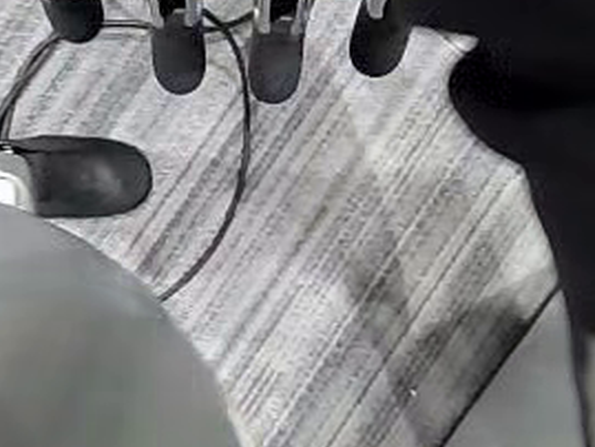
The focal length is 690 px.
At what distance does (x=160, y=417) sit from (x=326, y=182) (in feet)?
1.338

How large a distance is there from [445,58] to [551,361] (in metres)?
0.254

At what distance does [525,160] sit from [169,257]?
0.490 metres

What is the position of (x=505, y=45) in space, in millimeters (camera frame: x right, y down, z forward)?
(18, -16, 62)

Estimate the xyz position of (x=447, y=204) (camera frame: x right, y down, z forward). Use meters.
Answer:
(0.126, -0.017, 0.591)

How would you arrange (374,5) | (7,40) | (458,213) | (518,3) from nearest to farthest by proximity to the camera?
(518,3) < (374,5) < (7,40) < (458,213)

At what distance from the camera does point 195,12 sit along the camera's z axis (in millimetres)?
160

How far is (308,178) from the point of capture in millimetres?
562

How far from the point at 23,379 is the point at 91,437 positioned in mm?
19

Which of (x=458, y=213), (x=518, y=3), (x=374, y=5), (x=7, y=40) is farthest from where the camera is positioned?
(x=458, y=213)

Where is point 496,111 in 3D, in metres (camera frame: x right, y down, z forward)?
(0.019, -0.011, 0.068)

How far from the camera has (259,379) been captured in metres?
0.567

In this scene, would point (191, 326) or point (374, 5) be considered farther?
point (191, 326)

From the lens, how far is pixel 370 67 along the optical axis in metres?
0.165

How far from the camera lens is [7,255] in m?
0.210

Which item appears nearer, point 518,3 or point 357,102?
point 518,3

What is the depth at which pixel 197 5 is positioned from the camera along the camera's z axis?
0.157 meters

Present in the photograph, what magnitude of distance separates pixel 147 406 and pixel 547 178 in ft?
0.423

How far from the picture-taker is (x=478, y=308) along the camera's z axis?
23.77 inches

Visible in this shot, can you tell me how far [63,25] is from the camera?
163 mm

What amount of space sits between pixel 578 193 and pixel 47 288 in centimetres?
15.9

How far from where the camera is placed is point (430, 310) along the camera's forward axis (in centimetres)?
59.4
